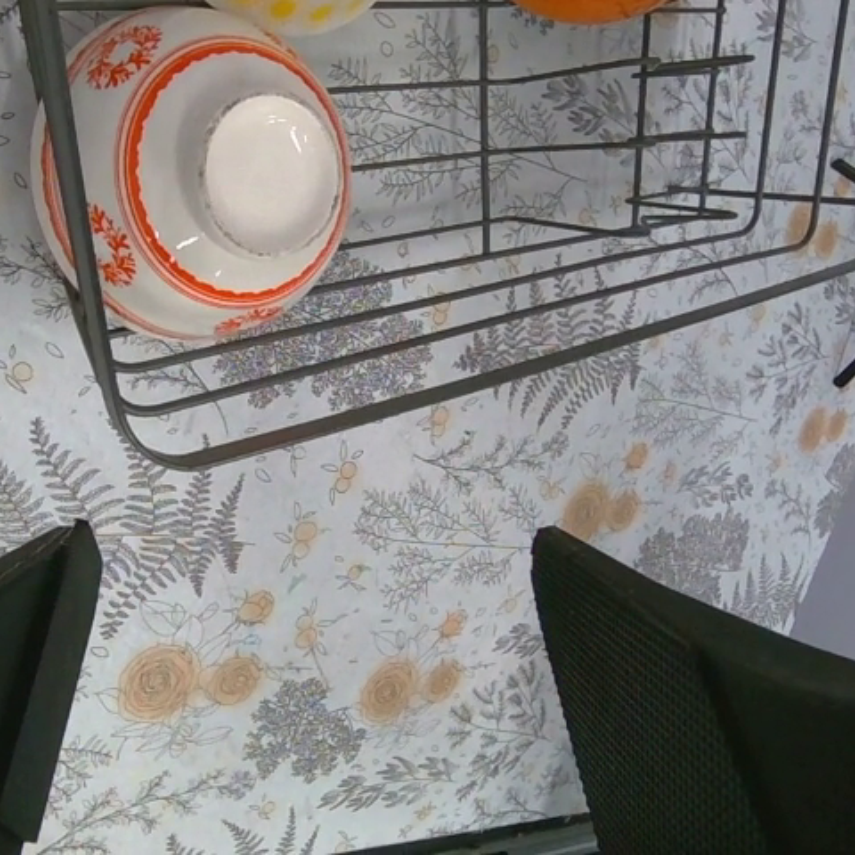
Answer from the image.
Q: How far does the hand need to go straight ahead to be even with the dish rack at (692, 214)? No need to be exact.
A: approx. 33 cm
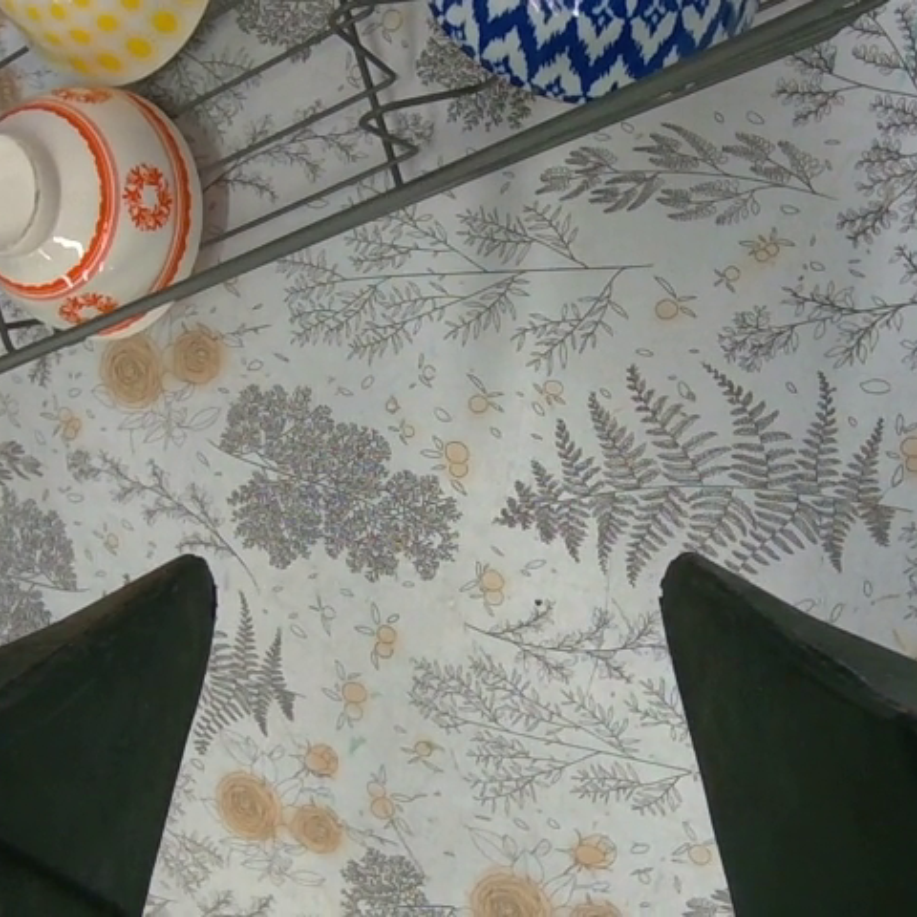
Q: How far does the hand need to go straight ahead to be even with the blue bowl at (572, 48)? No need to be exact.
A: approx. 17 cm
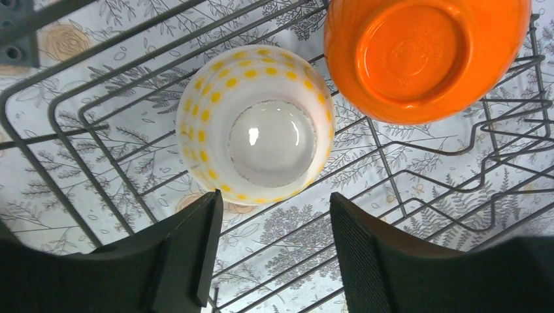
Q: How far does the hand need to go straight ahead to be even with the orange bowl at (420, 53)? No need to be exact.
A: approx. 5 cm
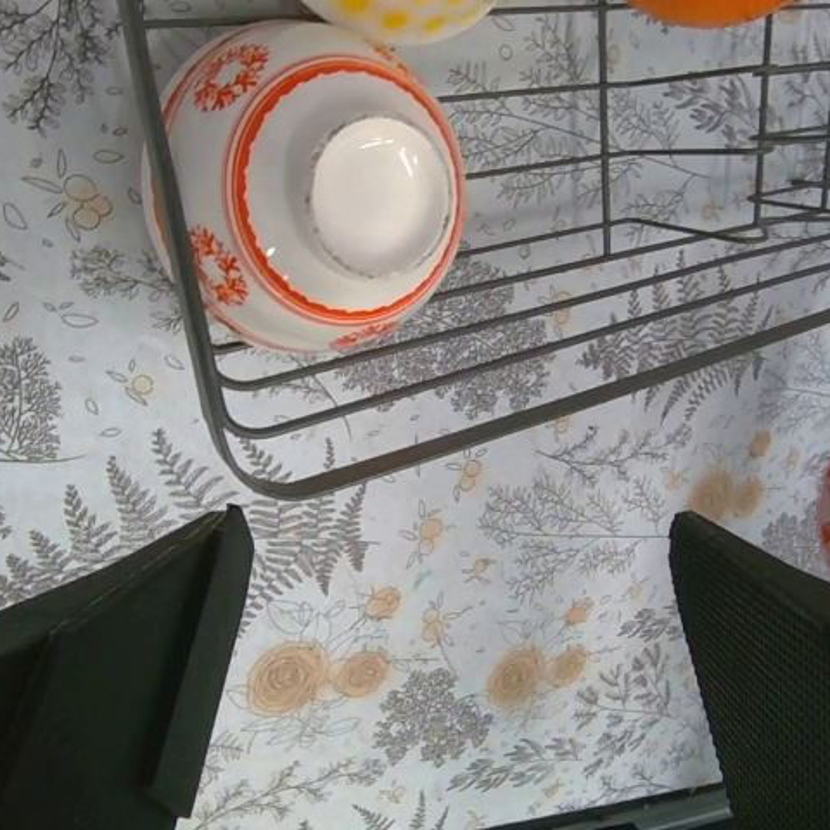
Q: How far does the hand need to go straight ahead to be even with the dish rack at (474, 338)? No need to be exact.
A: approx. 18 cm
